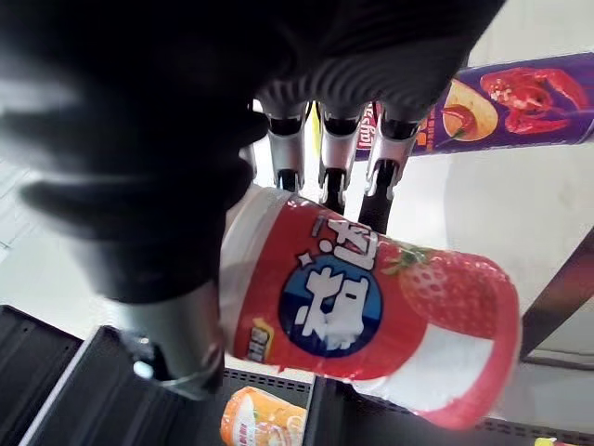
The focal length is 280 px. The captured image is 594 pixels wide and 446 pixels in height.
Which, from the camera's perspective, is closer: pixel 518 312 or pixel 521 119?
pixel 518 312

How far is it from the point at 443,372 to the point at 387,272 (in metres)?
0.04

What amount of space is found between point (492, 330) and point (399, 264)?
0.04 metres

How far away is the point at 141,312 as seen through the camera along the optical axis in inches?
2.54

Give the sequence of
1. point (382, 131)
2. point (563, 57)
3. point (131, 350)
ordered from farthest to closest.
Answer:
point (563, 57), point (382, 131), point (131, 350)

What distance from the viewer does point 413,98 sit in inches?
3.09

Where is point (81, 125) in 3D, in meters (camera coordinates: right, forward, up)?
(-0.031, 0.041, 0.016)

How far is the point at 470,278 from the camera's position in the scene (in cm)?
9.9

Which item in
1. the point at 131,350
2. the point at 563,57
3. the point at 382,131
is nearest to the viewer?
the point at 131,350

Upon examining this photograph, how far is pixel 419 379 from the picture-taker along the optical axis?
0.09 metres

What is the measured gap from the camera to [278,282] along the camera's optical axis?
0.298ft

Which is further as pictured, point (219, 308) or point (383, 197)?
point (383, 197)

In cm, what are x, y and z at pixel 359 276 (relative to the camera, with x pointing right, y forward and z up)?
(2.4, 9.4, -1.4)

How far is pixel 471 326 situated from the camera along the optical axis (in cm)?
9.1

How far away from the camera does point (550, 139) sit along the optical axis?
198mm

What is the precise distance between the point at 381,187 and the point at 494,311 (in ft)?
0.26

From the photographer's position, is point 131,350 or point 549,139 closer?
point 131,350

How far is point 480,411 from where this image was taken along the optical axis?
8.9cm

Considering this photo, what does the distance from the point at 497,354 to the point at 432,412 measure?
0.03 m

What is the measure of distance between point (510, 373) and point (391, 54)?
0.10 m

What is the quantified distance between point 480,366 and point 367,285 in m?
0.04

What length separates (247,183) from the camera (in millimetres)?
64

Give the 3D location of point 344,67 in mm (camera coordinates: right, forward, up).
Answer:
(12, 63, 37)
